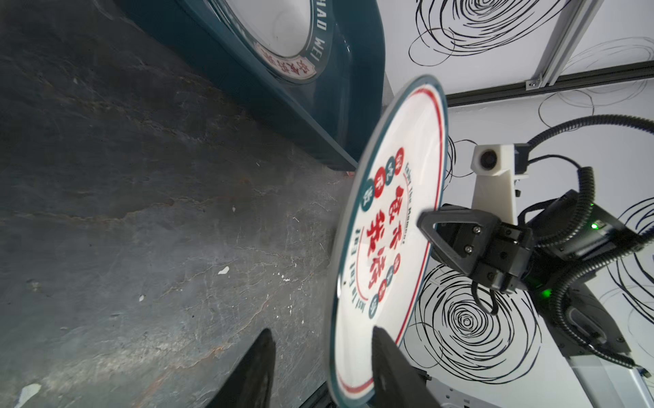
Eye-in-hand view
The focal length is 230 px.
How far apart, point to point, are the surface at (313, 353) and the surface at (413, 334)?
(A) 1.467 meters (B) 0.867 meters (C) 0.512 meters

(C) 0.512 meters

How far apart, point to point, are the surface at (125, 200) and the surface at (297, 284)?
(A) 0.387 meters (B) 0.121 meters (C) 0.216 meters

(C) 0.216 meters

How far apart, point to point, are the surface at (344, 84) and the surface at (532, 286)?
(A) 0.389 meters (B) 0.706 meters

(A) 0.389 meters

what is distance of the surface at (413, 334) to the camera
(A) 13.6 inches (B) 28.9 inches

(B) 28.9 inches

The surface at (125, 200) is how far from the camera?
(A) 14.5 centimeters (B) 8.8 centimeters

(A) 14.5 centimeters

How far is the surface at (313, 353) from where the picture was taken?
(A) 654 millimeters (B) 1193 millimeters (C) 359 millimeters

(C) 359 millimeters

